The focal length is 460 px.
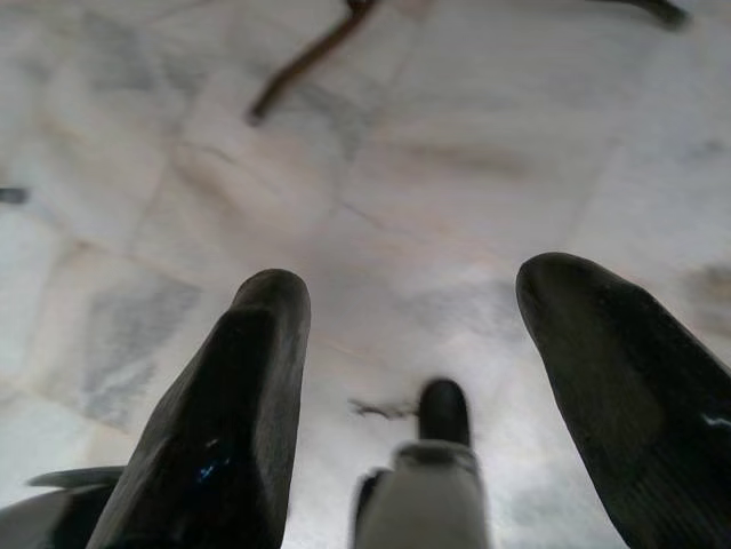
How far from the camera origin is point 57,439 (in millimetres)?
700

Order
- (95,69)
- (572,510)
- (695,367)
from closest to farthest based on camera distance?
(695,367), (572,510), (95,69)

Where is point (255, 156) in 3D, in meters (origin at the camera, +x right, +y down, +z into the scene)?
(-0.178, -0.188, 0.746)

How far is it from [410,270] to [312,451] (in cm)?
28.2

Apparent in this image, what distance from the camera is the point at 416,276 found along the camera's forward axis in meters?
0.64

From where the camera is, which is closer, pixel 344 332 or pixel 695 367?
pixel 695 367

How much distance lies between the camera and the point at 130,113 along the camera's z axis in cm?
82.0

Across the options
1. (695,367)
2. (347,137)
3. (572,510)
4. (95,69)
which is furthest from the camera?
(95,69)

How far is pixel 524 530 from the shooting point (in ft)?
1.94

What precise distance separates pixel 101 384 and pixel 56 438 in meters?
0.10

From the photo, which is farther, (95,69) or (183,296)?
(95,69)

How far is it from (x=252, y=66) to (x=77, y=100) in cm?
33.1

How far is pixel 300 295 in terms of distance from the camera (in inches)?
3.80

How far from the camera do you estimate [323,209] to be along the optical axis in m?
0.68

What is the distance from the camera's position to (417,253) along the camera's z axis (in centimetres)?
64.6

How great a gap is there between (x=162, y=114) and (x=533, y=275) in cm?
86.2

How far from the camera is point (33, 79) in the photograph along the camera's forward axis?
0.84 metres

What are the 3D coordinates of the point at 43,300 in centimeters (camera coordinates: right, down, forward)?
(-52.5, 4.3, 75.4)

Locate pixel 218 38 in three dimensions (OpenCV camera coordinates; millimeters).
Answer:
(-260, -416, 816)

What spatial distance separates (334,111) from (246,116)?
16.4cm

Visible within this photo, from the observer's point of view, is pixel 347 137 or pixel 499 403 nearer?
pixel 499 403

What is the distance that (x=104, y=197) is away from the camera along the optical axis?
0.80 metres

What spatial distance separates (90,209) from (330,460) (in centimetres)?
58.5
